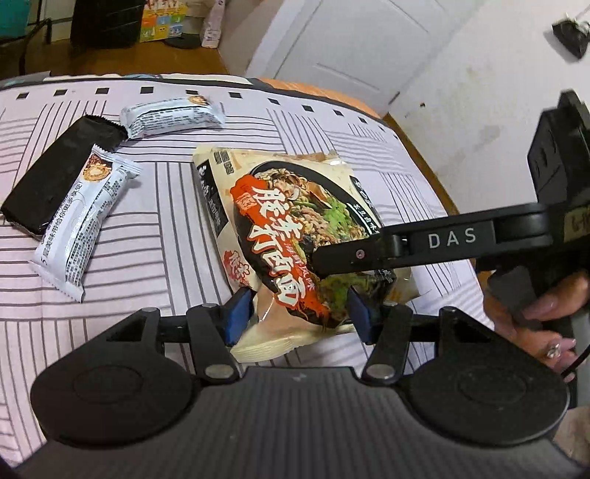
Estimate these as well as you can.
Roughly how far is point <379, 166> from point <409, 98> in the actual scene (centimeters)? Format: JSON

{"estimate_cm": 146.6}

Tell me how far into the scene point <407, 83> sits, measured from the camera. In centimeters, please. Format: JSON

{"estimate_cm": 144.2}

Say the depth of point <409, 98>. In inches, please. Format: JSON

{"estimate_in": 59.0}

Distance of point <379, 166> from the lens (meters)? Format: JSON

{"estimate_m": 0.368}

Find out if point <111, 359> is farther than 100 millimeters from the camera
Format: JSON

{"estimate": false}

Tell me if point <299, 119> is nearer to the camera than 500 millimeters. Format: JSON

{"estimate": true}

